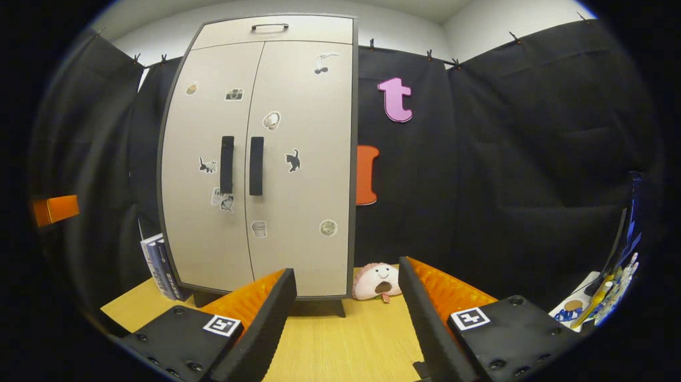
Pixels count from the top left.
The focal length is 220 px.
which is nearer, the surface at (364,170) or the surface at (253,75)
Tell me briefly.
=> The surface at (253,75) is in front.
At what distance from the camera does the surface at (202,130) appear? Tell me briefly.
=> About 48.2 cm.
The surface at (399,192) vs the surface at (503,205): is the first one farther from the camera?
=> Yes
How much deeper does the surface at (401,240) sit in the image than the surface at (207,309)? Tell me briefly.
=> Around 102.6 cm, I think.
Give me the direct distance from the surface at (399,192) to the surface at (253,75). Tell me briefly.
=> I'd say 89.6 cm.
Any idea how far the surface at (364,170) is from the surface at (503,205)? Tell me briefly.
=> About 73.0 cm.
